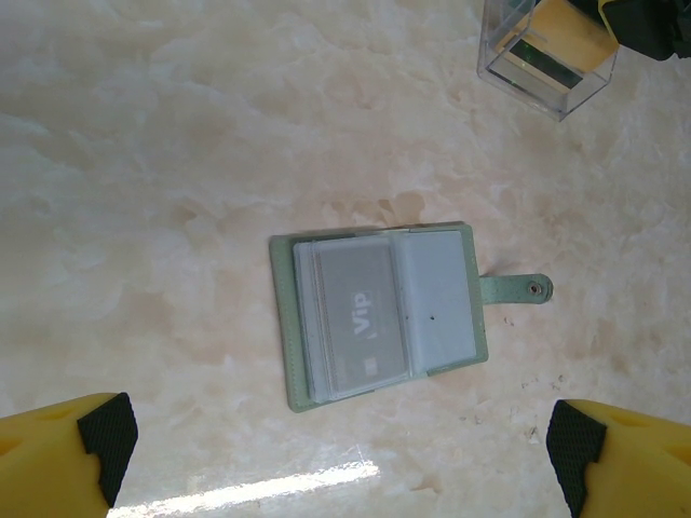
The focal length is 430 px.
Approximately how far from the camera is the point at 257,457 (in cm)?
24.1

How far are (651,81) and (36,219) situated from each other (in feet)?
1.963

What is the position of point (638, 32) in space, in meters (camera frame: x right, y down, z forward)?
(0.204, -0.156, 0.285)

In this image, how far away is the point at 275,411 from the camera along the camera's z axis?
0.248 m

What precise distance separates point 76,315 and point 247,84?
0.529 ft

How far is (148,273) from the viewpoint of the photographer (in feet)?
0.733

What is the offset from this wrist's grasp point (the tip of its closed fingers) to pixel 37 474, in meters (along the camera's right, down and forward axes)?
(-0.048, -0.001, -0.028)

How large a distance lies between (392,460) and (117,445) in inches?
9.02

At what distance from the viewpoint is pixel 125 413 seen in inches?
3.59

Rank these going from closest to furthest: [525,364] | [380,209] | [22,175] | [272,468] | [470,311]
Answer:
[22,175] < [272,468] < [380,209] < [470,311] < [525,364]

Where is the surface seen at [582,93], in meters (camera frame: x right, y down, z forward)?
(0.232, -0.161, 0.400)

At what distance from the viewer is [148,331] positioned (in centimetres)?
22.1

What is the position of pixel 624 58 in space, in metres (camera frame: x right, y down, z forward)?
(0.309, -0.220, 0.453)

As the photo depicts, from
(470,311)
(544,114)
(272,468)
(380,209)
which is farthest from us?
(544,114)

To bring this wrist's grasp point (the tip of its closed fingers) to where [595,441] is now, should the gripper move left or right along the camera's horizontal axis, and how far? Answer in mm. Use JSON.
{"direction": "right", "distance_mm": 47}

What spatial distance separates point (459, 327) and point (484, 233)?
0.080m

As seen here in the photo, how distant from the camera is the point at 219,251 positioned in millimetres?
241

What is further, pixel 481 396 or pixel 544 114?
pixel 544 114

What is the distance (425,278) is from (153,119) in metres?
0.196

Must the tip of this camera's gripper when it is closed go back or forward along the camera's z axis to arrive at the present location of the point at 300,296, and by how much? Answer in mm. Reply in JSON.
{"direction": "forward", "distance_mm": 158}

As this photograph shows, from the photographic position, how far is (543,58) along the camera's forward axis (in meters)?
0.353

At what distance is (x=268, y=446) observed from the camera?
0.244 m

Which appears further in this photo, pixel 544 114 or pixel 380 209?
pixel 544 114

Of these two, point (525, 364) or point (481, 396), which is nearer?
point (481, 396)

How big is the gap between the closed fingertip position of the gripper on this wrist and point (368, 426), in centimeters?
19.6

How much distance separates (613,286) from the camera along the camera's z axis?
41.0cm

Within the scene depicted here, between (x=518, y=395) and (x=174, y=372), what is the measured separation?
0.263 metres
